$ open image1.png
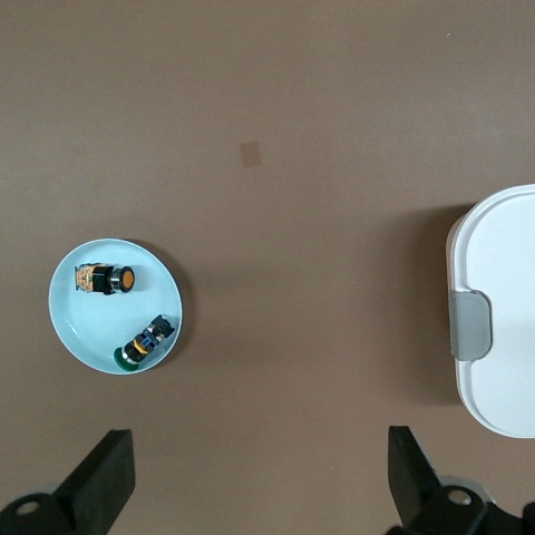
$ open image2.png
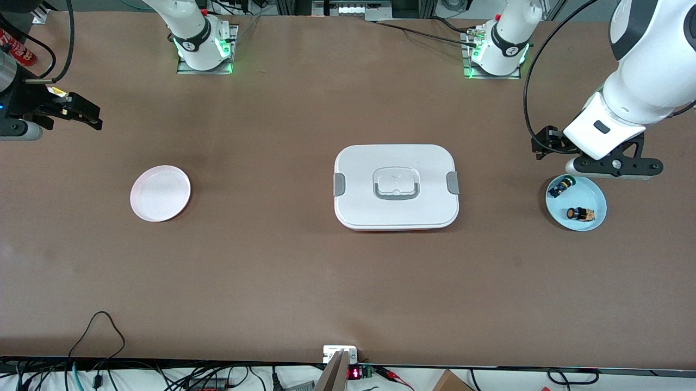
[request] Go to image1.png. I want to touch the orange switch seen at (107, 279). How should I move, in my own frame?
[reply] Left by 22.4 cm / up by 2.0 cm / forward by 38.7 cm
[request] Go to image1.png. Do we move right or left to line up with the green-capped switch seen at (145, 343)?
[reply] Left
